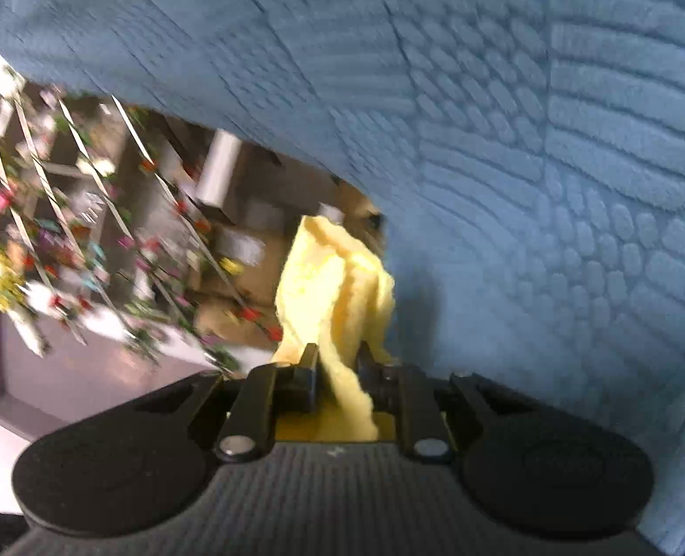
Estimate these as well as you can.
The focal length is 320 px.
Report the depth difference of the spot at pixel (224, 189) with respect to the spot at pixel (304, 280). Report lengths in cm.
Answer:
~40.1 cm
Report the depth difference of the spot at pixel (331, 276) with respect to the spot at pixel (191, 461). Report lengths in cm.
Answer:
~7.8 cm
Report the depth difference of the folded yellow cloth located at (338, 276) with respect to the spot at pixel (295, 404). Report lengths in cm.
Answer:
~4.1 cm
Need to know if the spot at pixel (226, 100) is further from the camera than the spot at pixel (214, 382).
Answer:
yes
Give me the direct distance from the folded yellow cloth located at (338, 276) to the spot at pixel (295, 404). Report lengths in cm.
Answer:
~5.5 cm
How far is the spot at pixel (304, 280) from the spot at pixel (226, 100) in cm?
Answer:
~16.4 cm
